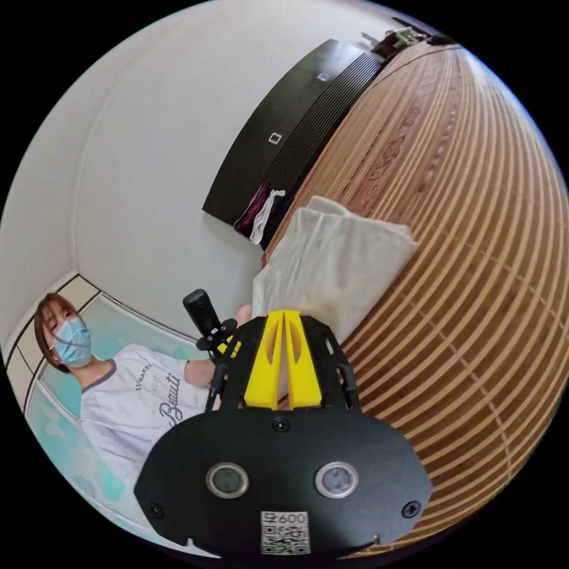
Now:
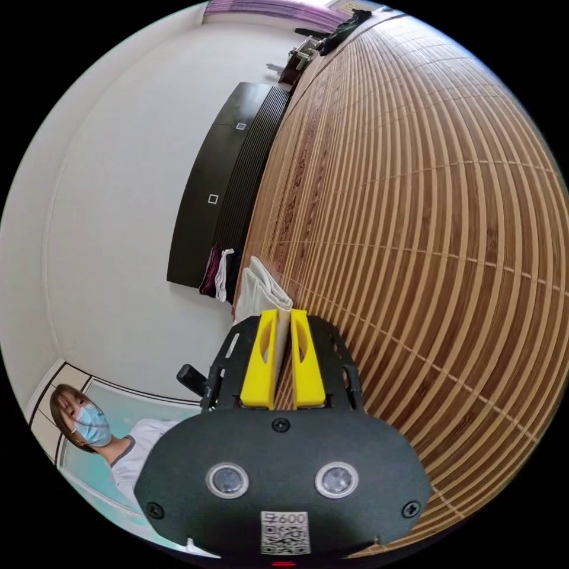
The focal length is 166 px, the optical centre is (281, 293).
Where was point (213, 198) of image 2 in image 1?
[275, 138]
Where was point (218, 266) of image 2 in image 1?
[262, 205]
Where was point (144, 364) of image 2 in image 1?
[157, 290]
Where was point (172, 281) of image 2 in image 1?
[207, 212]
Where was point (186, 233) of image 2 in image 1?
[236, 166]
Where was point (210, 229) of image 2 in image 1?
[263, 168]
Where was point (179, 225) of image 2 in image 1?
[230, 156]
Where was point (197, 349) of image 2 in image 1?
[213, 288]
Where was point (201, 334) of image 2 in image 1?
[221, 274]
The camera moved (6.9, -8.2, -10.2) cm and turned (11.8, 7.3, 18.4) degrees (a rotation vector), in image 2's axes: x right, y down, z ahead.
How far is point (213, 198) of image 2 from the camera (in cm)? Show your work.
Same point in image 1: (275, 138)
Lens distortion: too large to triangulate
Depth by eye ≈ 137.2 cm
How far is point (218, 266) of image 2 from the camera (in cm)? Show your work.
Same point in image 1: (262, 205)
Lens distortion: too large to triangulate
Depth by eye ≈ 113.9 cm
